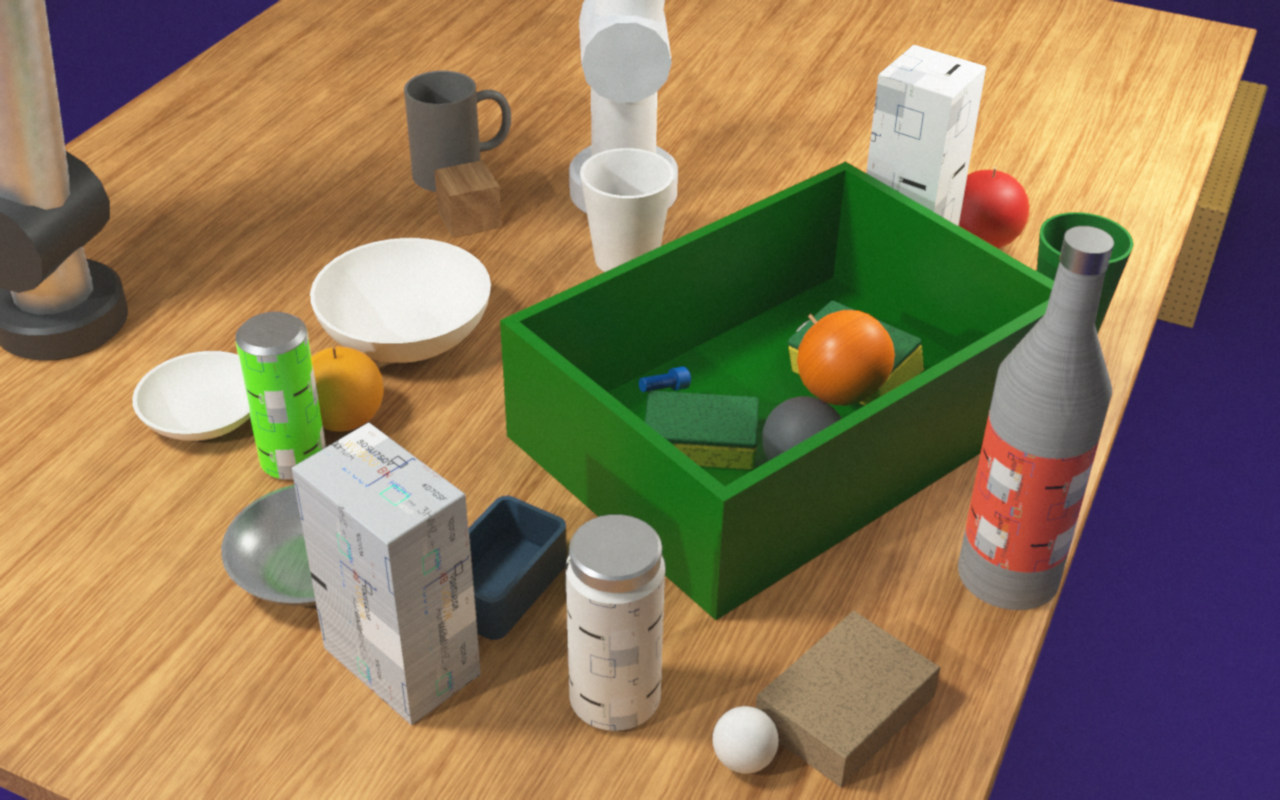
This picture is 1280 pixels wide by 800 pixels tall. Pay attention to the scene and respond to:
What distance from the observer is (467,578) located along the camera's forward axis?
1.005m

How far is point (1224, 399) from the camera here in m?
2.436

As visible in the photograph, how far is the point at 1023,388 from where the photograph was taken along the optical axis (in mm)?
1012

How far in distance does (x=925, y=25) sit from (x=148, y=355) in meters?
1.013

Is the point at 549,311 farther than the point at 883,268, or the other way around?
the point at 883,268

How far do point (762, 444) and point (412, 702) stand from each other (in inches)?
15.01

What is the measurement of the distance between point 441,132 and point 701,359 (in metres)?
0.375

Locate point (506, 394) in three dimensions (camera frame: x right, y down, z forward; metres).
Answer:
(-0.107, -0.004, 1.234)

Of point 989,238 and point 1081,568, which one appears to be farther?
point 1081,568

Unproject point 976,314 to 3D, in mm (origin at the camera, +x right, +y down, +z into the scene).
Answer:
(287, -73, 1309)

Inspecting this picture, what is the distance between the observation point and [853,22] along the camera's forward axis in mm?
1852

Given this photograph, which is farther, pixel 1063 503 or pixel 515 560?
pixel 515 560

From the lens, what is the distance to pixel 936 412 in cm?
117.0

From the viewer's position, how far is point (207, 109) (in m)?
1.672

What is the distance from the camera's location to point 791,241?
53.82 inches

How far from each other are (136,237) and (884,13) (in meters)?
0.932

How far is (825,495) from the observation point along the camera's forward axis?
112.4 centimetres
